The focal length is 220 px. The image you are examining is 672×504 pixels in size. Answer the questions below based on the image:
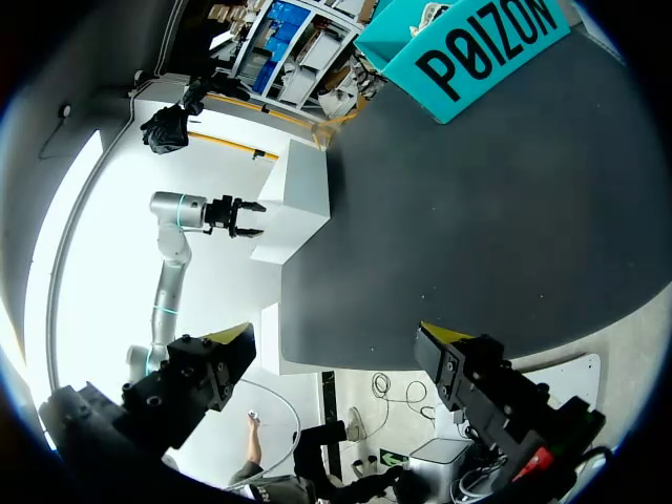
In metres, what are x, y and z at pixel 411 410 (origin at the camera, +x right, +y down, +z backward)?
(0.433, 0.940, -0.992)

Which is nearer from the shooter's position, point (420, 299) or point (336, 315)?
point (420, 299)

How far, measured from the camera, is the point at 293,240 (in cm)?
70.8

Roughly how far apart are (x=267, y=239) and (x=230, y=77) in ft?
7.548

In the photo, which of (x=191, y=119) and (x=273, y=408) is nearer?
(x=273, y=408)

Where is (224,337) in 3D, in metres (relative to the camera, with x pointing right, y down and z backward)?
(-0.052, 0.040, -0.086)

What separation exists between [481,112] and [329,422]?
83.54 inches

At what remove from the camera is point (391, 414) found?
1.100m

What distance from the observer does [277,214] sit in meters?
0.570

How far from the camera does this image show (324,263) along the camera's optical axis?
585 millimetres

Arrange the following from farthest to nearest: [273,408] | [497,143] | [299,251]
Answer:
[273,408] > [299,251] > [497,143]

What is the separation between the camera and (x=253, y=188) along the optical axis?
1.841 meters

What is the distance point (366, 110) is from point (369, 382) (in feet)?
5.095

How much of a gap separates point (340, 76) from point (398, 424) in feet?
10.332

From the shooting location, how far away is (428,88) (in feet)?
0.817

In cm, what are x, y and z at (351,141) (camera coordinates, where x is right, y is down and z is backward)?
(4.1, -31.7, -59.2)

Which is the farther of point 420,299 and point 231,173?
point 231,173

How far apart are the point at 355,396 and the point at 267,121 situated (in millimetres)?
2738

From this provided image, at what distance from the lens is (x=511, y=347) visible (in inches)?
6.99

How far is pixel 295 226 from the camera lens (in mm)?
630

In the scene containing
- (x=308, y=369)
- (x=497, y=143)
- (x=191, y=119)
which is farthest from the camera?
(x=191, y=119)

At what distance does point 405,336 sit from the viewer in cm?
32.2

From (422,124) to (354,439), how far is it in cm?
196.2
